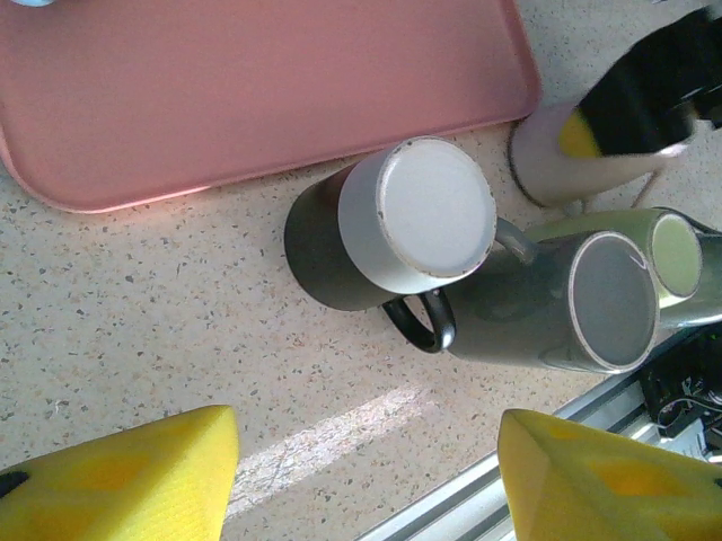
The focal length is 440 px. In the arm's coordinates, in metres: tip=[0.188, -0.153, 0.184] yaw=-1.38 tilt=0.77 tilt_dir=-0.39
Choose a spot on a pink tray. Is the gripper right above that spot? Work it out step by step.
Pink tray: pixel (137, 100)
Where the gripper would land: (223, 371)
Offset right in the image: about -0.055 m
Offset up in the image: about 0.147 m
Image right, in the arm's axes = (cos(yaw), sin(yaw)) = (cos(-1.38), sin(-1.38)) = (0.190, -0.982)
Image up, in the arm's axes = (-sin(yaw), cos(yaw)) = (0.982, 0.190)
Move = offset right * image right + offset up * image up = -0.055 * (0.190, -0.982) + 0.147 * (0.982, 0.190) = (0.134, 0.082) m
New position = tip + move = (0.188, -0.153) + (0.134, 0.082) = (0.322, -0.071) m
Length of the move = sqrt(0.134^2 + 0.082^2) = 0.157 m
Lined up (within 0.02 m)? 0.157 >= 0.02, so no
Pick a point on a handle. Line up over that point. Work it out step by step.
Handle: pixel (434, 340)
Where the gripper would land: (223, 371)
Offset right in the image: about 0.111 m
Offset up in the image: about 0.017 m
Image right, in the arm's axes = (cos(yaw), sin(yaw)) = (cos(-1.38), sin(-1.38)) = (0.190, -0.982)
Image up, in the arm's axes = (-sin(yaw), cos(yaw)) = (0.982, 0.190)
Move = offset right * image right + offset up * image up = 0.111 * (0.190, -0.982) + 0.017 * (0.982, 0.190) = (0.038, -0.106) m
New position = tip + move = (0.188, -0.153) + (0.038, -0.106) = (0.226, -0.259) m
Length of the move = sqrt(0.038^2 + (-0.106)^2) = 0.113 m
Lined up before the move (within 0.02 m)? 0.113 >= 0.02, so no
